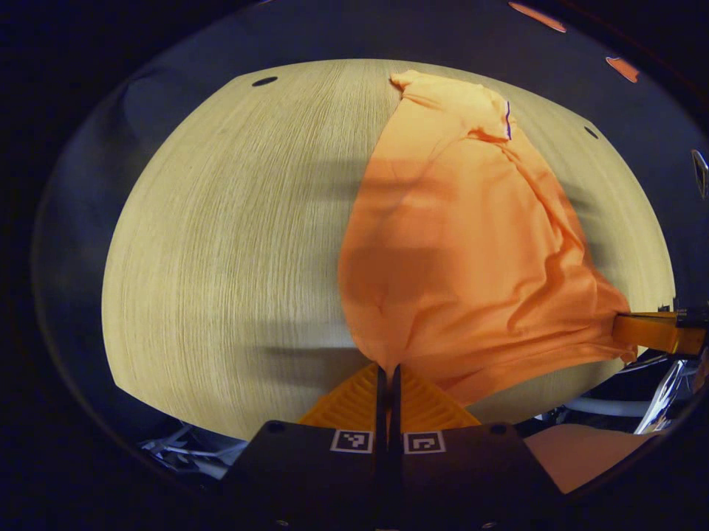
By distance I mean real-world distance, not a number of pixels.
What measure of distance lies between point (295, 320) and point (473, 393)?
0.510ft

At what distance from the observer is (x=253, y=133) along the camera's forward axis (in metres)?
0.26

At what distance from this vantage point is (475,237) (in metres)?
0.18

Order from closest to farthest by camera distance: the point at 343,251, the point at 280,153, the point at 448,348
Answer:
the point at 448,348 → the point at 343,251 → the point at 280,153

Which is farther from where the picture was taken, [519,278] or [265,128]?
[265,128]

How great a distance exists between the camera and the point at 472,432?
0.06m

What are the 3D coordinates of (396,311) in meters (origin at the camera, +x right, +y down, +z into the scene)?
(0.029, 0.038, 0.164)

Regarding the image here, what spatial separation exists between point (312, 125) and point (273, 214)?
0.16m

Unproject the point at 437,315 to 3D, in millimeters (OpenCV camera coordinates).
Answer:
(59, 41, 159)

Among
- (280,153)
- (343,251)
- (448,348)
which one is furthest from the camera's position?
(280,153)

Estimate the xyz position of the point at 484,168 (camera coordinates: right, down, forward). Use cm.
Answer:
(13.8, -12.4, 21.1)

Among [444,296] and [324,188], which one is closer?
[444,296]

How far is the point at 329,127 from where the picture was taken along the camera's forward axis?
0.813 ft

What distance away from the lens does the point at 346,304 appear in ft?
0.57

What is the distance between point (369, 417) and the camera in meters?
0.08

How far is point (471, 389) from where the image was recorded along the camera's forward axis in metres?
0.14

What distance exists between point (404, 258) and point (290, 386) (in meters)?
0.15

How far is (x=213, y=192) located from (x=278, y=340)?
0.649 feet

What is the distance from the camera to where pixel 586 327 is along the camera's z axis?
0.15 meters

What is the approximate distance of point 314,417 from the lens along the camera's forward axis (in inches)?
3.31

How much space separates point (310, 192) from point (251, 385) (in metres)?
0.20

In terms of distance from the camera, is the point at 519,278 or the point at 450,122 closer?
the point at 519,278

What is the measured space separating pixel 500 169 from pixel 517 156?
0.06 m
